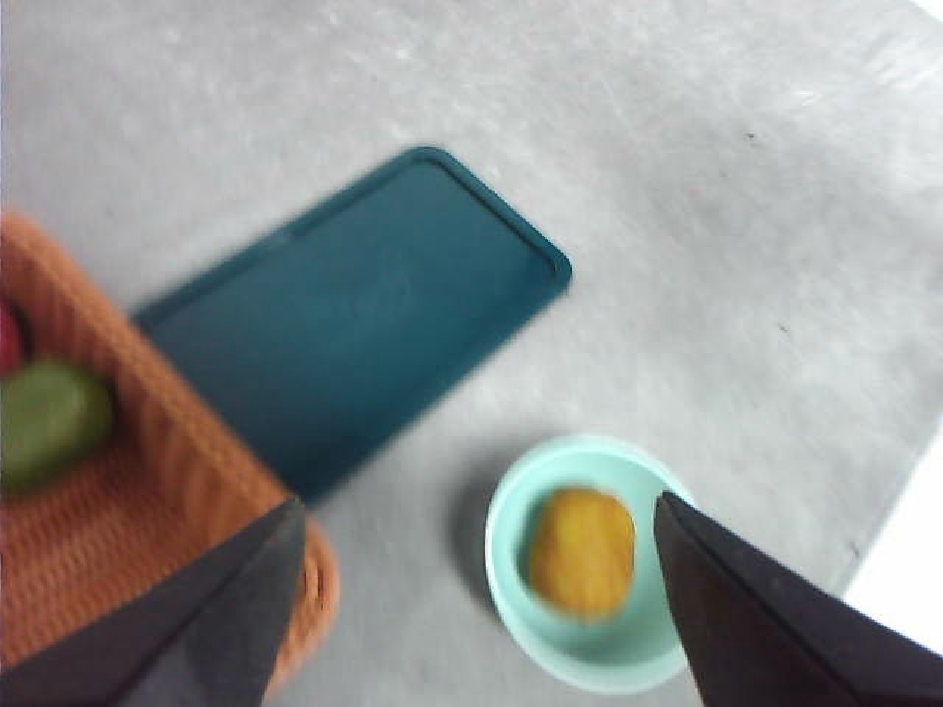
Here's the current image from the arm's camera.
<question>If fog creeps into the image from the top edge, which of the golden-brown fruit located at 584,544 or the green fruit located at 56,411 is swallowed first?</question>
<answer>the green fruit</answer>
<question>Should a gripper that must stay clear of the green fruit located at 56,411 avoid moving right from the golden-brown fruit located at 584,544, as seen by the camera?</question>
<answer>no</answer>
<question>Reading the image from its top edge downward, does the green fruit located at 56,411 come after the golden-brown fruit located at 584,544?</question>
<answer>no</answer>
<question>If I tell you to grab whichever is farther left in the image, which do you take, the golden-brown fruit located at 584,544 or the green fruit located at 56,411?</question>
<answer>the green fruit</answer>
